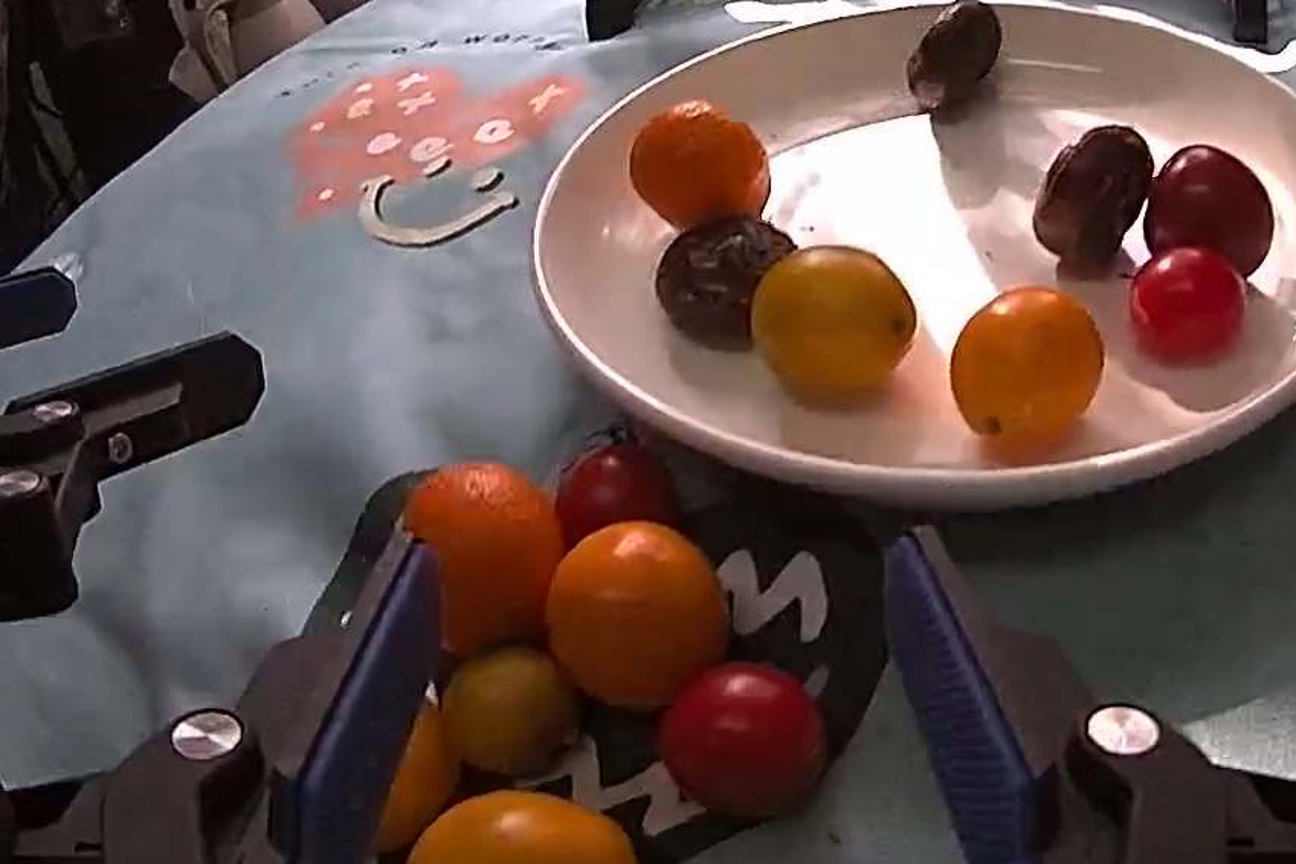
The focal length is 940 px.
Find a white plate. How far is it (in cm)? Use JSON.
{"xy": [941, 202], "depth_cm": 29.9}
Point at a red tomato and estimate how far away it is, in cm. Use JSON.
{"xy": [738, 739], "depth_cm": 15.4}
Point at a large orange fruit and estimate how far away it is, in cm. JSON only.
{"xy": [492, 531], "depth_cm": 19.1}
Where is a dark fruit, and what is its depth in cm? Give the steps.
Pixel: (712, 270)
Edges: (688, 336), (745, 217)
Apparent size = √((745 − 688)² + (336 − 217)²) = 132 px
Real size ≈ 3.8 cm
Depth = focal length × real size ÷ apparent size = 940 × 3.8 ÷ 132 = 27.1 cm
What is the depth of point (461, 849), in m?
0.139
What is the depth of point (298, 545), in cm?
24.7
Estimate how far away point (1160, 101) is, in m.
0.307
